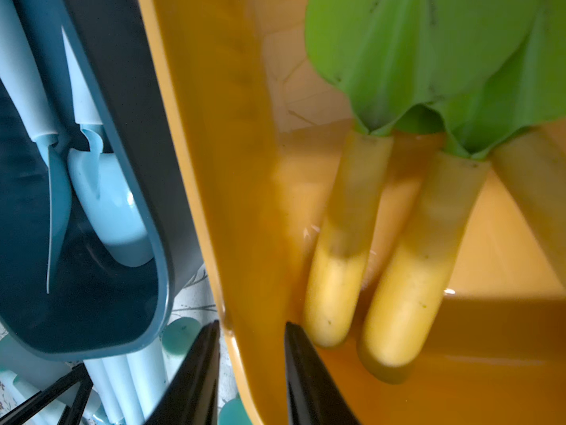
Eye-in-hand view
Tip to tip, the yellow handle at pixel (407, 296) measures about 10 cm.
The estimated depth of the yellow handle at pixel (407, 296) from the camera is 11 cm.
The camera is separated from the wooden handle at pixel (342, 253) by 11 cm.
